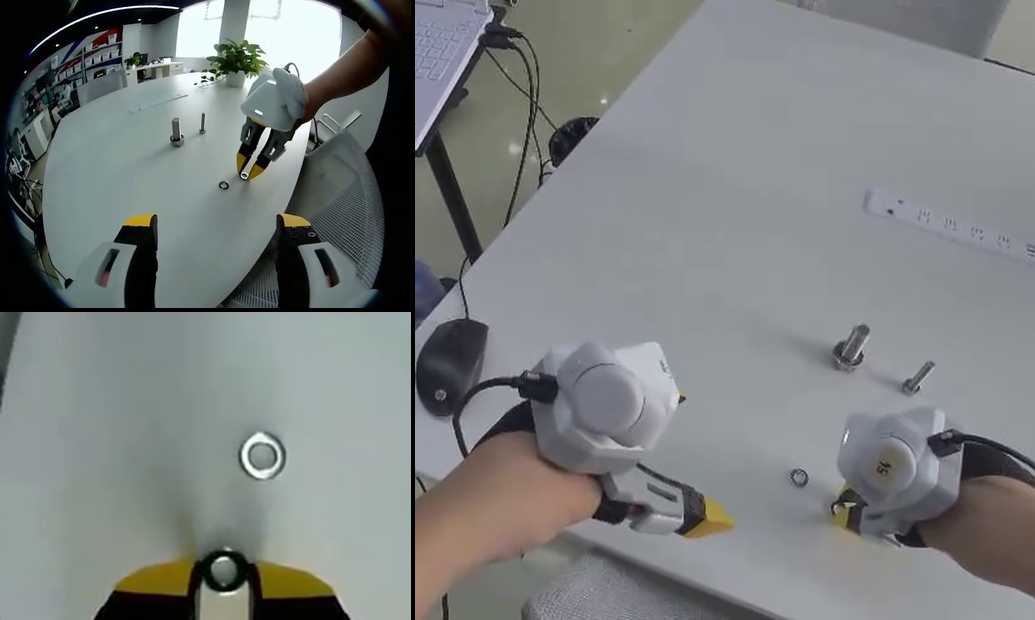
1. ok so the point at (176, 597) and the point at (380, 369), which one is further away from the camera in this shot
point at (380, 369)
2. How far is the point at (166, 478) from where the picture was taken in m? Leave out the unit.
0.132
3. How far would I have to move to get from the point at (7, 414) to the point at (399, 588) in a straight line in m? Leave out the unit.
0.198
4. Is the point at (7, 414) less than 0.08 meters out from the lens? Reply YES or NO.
NO
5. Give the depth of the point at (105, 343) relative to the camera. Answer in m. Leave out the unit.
0.143
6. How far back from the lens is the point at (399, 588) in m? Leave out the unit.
0.122
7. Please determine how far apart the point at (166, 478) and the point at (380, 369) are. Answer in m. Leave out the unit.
0.110
